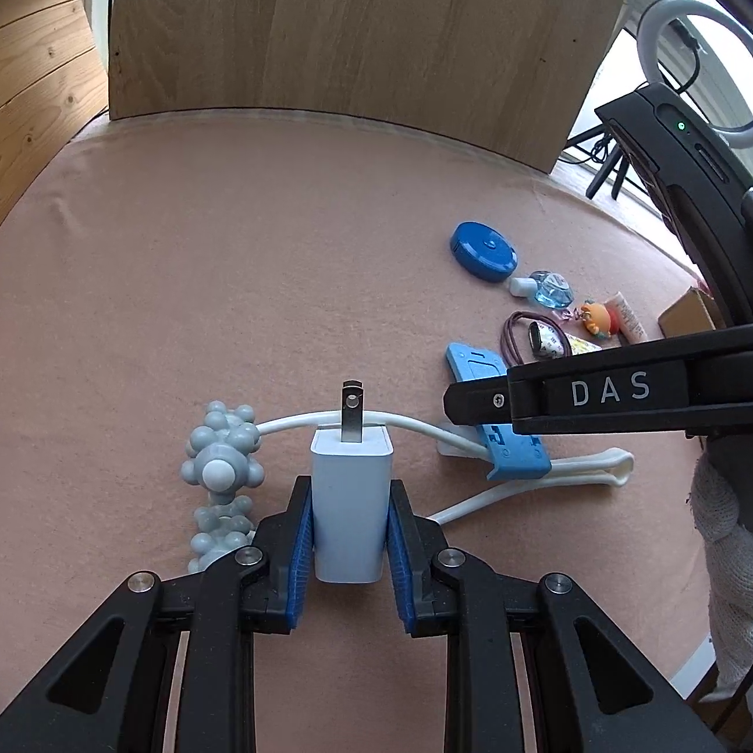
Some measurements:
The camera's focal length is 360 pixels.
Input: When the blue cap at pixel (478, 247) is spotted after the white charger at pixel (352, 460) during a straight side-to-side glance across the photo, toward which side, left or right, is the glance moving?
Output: right
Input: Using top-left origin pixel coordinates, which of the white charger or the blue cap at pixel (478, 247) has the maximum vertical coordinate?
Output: the white charger
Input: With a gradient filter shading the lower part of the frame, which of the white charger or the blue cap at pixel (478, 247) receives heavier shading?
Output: the white charger
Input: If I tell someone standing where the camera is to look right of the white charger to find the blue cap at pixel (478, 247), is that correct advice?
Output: yes
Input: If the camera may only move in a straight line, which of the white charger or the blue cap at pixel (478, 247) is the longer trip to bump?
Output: the blue cap
